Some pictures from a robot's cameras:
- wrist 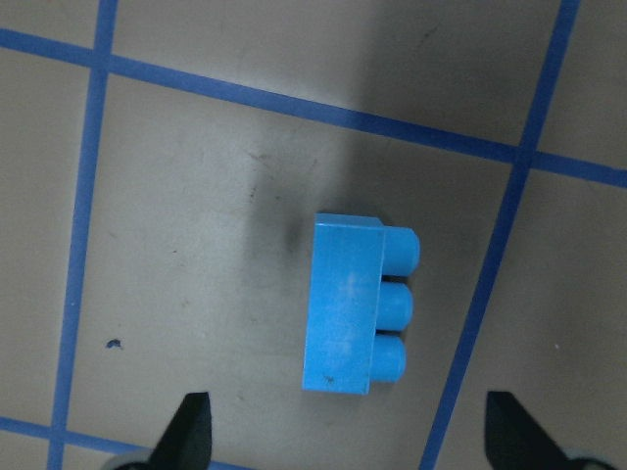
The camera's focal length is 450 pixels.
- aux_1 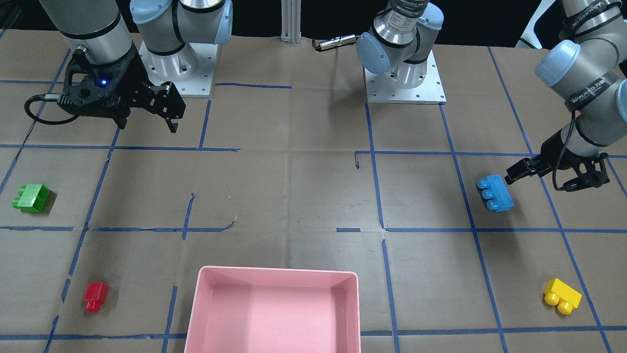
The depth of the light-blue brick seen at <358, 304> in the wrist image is 240 mm.
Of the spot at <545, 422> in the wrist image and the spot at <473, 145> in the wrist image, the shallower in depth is the spot at <473, 145> in the wrist image.
